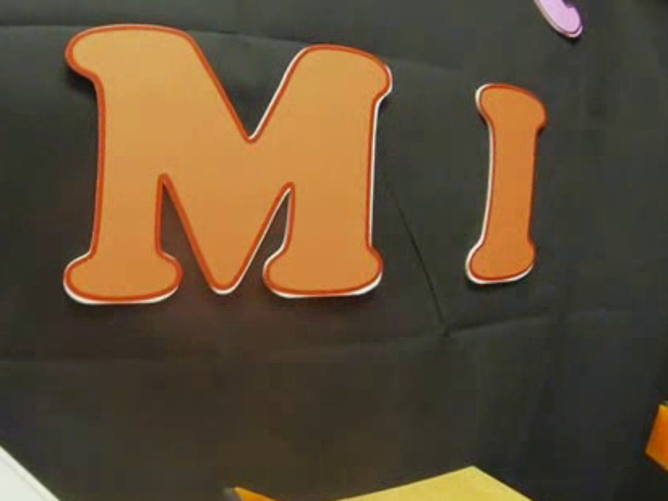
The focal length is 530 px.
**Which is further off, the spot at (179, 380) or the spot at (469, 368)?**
The spot at (469, 368)

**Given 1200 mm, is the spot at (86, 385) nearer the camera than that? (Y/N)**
Y

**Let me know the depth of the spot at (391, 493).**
834 mm

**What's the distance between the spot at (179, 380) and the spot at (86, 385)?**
111 mm

